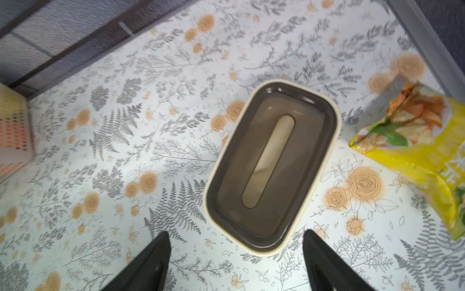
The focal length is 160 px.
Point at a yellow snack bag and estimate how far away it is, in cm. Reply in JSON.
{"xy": [415, 141], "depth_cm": 18.1}
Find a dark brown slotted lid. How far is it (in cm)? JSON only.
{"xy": [270, 163], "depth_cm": 20.5}
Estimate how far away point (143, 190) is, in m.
0.319
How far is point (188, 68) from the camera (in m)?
0.343
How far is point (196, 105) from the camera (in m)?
0.322
